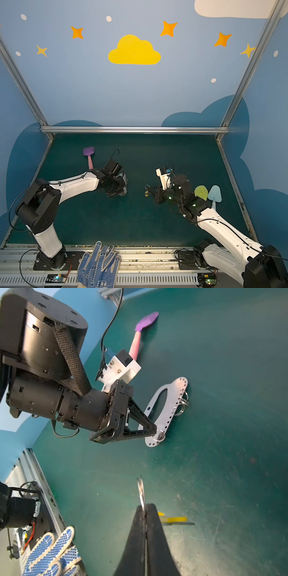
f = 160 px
Is the distance from the camera to the keys at pixel (173,519) greater than the distance to the spot at pixel (106,422)? Yes
Distance of the spot at pixel (11,340) from the lens? Use a full sentence. From the viewpoint of this photo, the spot at pixel (11,340) is 5.6 inches away.
How far off is the spot at pixel (118,502) from whoever took this picture? Use a full sentence. The spot at pixel (118,502) sits 12.4 inches from the camera.
